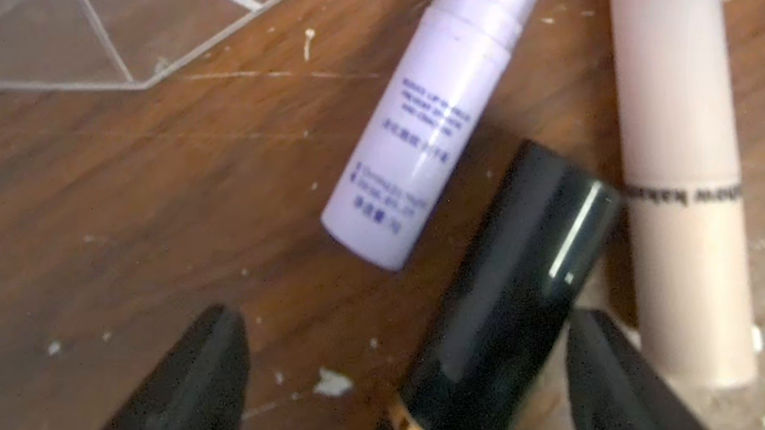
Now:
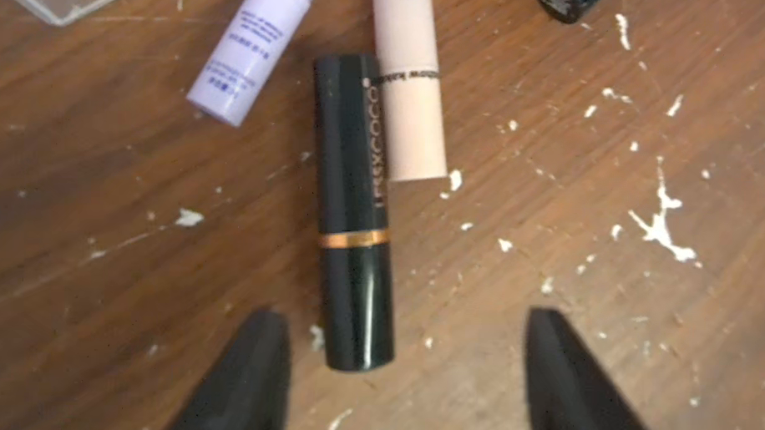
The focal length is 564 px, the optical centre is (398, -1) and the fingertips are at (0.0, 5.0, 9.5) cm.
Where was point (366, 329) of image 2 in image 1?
out of view
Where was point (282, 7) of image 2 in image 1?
[466, 70]
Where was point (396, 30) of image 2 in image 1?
[662, 109]
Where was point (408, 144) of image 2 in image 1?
[689, 322]
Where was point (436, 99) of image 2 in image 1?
[739, 239]
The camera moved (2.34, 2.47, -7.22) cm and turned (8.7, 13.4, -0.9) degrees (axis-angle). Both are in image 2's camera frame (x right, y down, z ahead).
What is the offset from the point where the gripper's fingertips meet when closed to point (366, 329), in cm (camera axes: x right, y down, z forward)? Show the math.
Same point in image 1: out of view, so can't triangulate
Depth ≈ 14.9 cm
Right of the camera ≈ -0.9 cm
Down from the camera ≈ 8.1 cm
Offset = (right, down, depth) - fingertips = (-0.9, 8.1, 14.9) - (0.0, 5.0, 9.5) = (-0.9, 3.1, 5.4) cm
Between the fingers? no
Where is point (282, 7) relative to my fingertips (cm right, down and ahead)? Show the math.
Same point in image 1: (466, 70)
Lens distortion: small
Corrected for the turn = (466, 70) rotated by (-8.7, -13.4, 0.9) degrees = (331, 160)
Disparity in y = 160 - 7 = 153 px
Pixels from centre = 160 - (-1) = 161 px
Depth = (focal length · move down - pixels from centre · move ahead) / disparity = (564 · 2.47 - 161 · (-7.22)) / 153 = (1393.08 - (-1162.42)) / 153 = 2555.5 / 153 = 16.7 cm
Right of the camera = (x - centre x) · depth / focal length = (282 - 398) · 16.7 / 564 = -3.4 cm
Down from the camera = (y - centre y) · depth / focal length = (7 - (-1)) · 16.7 / 564 = 0.2 cm
Offset = (right, down, depth) - fingertips = (-3.4, 0.2, 16.7) - (0.0, 5.0, 9.5) = (-3.4, -4.8, 7.2) cm
Between the fingers? no
